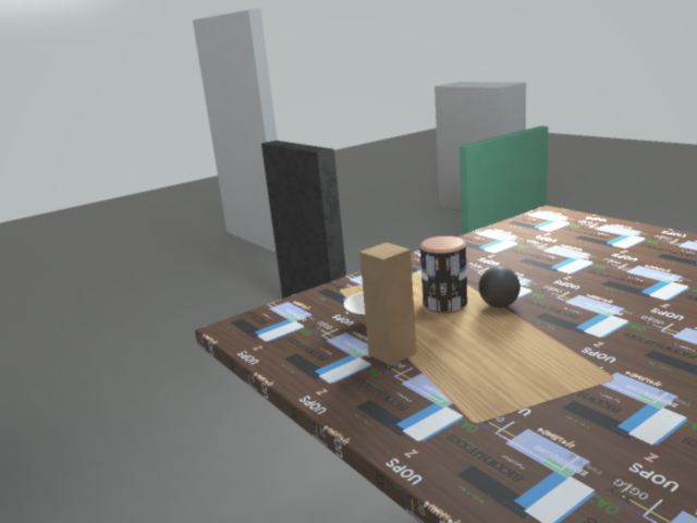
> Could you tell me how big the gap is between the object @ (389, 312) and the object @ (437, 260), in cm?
11.7
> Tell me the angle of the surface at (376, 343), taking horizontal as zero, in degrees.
90
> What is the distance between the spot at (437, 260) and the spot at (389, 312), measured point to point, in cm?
17.7
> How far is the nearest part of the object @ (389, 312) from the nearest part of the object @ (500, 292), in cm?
17.1
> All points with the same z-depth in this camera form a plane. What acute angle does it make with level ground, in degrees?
70
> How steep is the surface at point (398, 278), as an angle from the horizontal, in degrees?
90
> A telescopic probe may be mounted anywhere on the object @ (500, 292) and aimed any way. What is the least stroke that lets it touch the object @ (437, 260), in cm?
1.8
